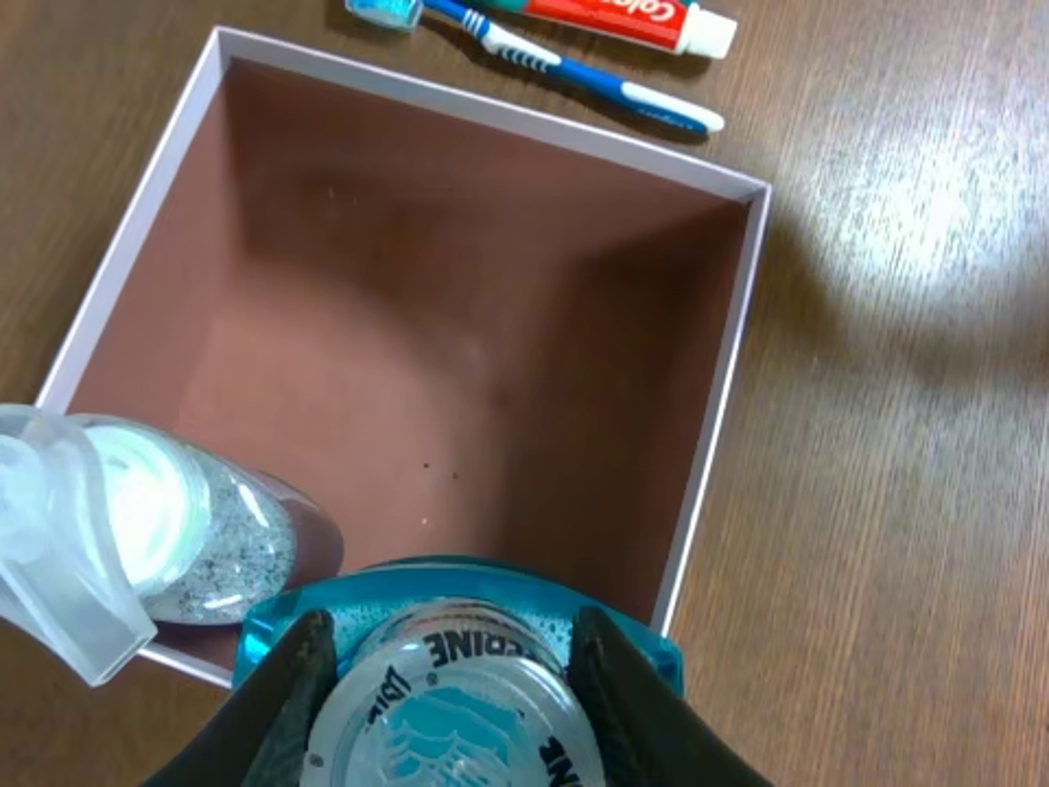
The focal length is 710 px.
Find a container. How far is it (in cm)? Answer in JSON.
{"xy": [418, 298], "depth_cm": 31.2}
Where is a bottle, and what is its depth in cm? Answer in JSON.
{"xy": [77, 523], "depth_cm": 12.6}
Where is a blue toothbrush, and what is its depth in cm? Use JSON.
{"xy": [665, 108], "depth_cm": 32.1}
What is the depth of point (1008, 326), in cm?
30.8
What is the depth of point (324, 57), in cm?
23.5
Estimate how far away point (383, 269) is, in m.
0.314
